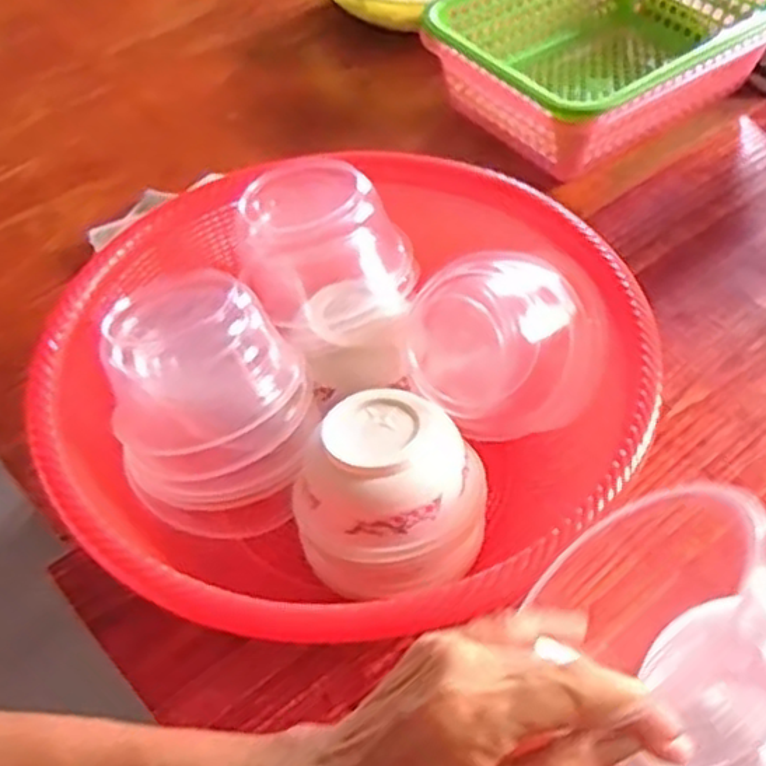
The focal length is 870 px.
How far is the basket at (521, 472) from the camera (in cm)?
54.0
